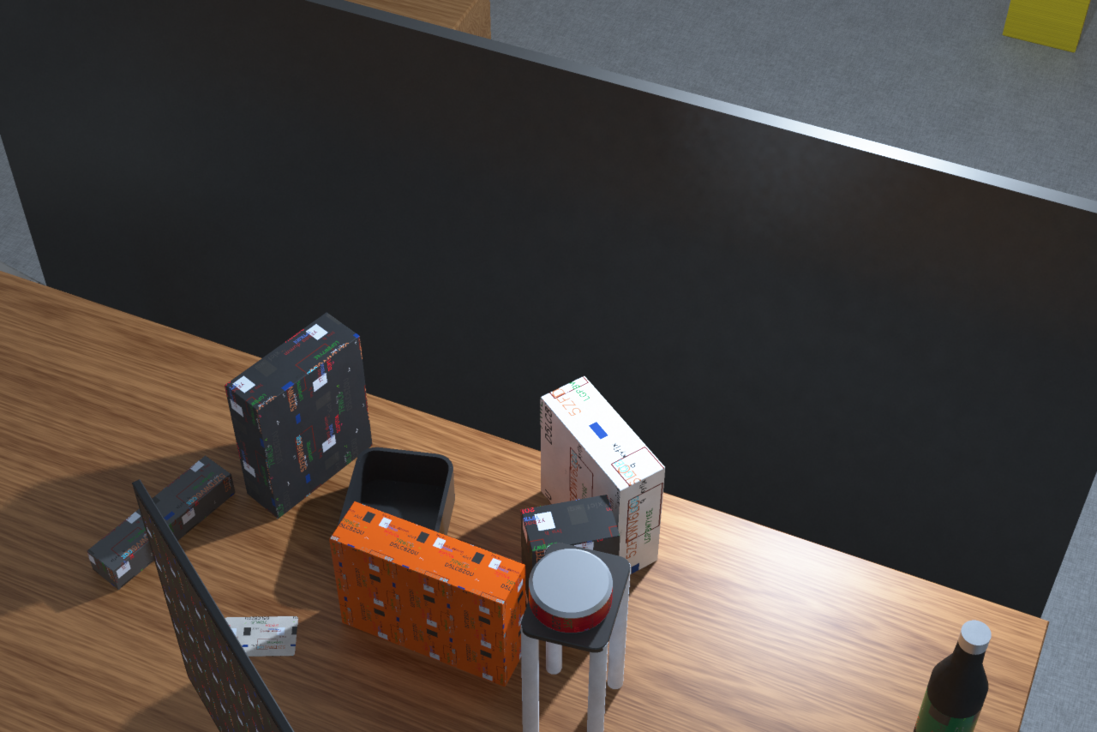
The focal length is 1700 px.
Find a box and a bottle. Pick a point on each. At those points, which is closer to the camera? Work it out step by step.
Box: at (300, 414), depth ≈ 201.8 cm
Bottle: at (957, 685), depth ≈ 175.5 cm
Comparison: 175.5 < 201.8
Closer to the camera: bottle
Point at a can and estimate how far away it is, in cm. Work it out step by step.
Pixel: (570, 591)
Edges: (570, 549), (570, 633)
Size in pixels = 633 − 549 = 84 px
Actual size ≈ 8.8 cm
Depth = focal length × actual size ÷ size in pixels = 1700 × 8.8 ÷ 84 = 178.1 cm
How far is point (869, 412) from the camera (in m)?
2.312
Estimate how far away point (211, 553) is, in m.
2.065
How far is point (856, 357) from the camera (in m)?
2.248
